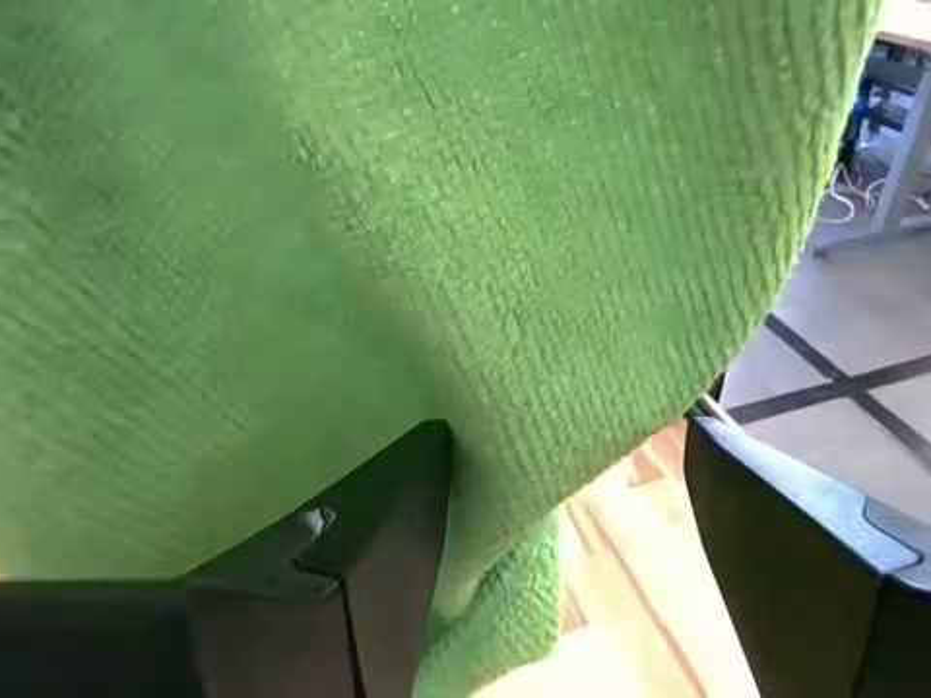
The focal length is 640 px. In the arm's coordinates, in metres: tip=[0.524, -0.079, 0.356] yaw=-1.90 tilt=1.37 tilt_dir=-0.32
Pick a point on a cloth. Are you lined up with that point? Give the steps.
Cloth: at (489, 231)
Spot straight below the gripper: (584, 453)
Gap right in the image ≈ -0.015 m
Gap up in the image ≈ 0.007 m
Image right, in the arm's axes = (cos(yaw), sin(yaw)) = (cos(-1.90), sin(-1.90)) = (-0.323, -0.946)
Image up, in the arm's axes = (-sin(yaw), cos(yaw)) = (0.946, -0.323)
Move = gap right · image right + gap up · image up = -0.015 · (-0.323, -0.946) + 0.007 · (0.946, -0.323) = (0.011, 0.012) m
Target = tip + move = (0.524, -0.079) + (0.011, 0.012) = (0.535, -0.067) m
Length of the move = √(0.011² + 0.012²) = 0.016 m
Lined up (within 0.02 m)? 0.016 < 0.02, so yes
